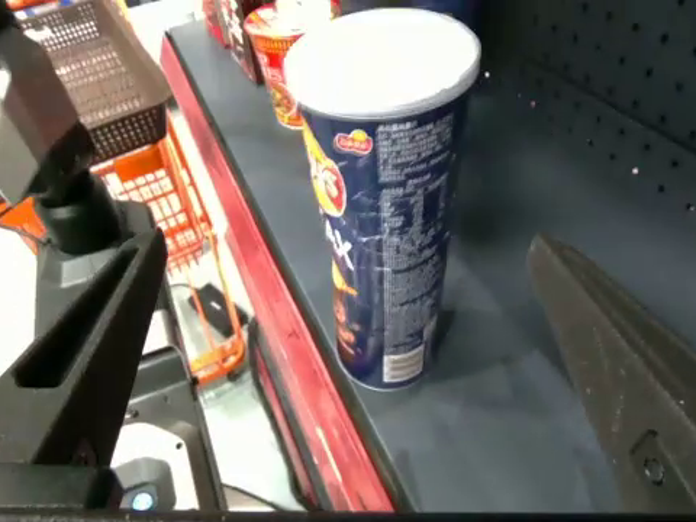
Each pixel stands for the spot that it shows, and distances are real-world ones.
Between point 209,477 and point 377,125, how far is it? ~371 millimetres
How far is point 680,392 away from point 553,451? Around 226 millimetres, point to point.
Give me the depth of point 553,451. 275 millimetres, roughly.
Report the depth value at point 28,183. 408 millimetres from the camera.
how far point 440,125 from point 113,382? About 129 millimetres apart.
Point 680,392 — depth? About 77 millimetres from the camera.
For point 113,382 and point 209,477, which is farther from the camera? I think point 209,477.
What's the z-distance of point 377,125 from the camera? It's roughly 160 millimetres from the lens.
